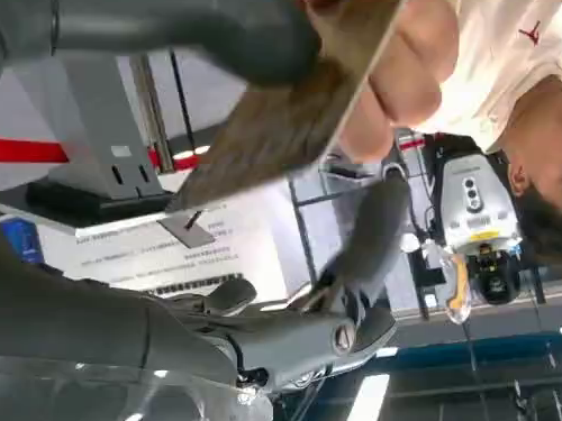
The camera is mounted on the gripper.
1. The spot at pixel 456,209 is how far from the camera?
192 cm
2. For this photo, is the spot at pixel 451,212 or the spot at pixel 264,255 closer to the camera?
the spot at pixel 451,212
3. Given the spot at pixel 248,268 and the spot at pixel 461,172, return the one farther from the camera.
the spot at pixel 248,268
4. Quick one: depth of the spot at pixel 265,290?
608 cm
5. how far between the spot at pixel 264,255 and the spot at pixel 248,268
26 cm
